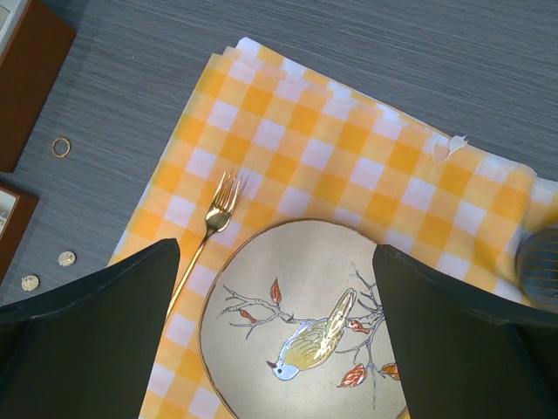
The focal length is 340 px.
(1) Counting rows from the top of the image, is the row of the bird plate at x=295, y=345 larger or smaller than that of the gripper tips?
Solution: Larger.
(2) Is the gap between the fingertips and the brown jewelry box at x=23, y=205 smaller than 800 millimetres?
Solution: Yes.
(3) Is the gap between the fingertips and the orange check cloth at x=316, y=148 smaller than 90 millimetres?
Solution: No.
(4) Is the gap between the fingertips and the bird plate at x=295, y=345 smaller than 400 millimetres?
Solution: Yes.
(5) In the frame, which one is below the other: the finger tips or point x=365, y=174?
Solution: The finger tips.
